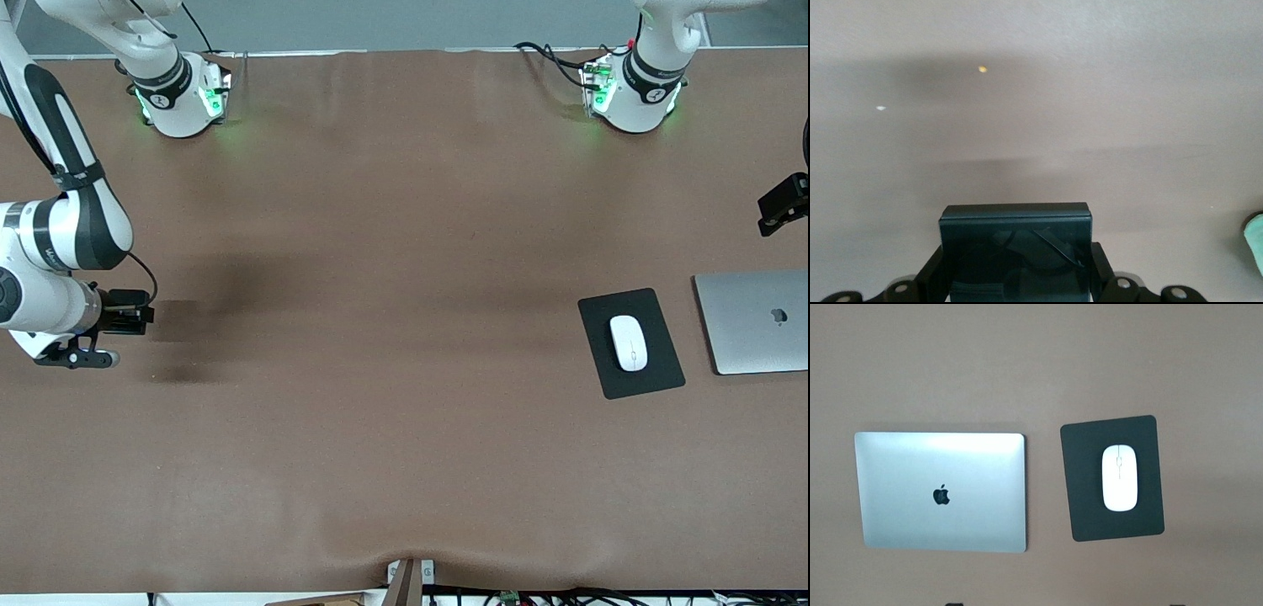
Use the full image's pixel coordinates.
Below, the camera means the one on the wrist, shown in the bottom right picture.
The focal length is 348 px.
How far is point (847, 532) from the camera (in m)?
0.643
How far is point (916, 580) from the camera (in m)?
0.651
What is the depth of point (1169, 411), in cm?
58.5
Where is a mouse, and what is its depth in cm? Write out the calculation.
Position in the image: (1120, 477)
Edges: (1119, 444), (1119, 511)
Apparent size = 511 - 444 = 67 px
True size: about 11.3 cm
Depth = focal length * true size / apparent size = 348 * 11.3 / 67 = 58.7 cm
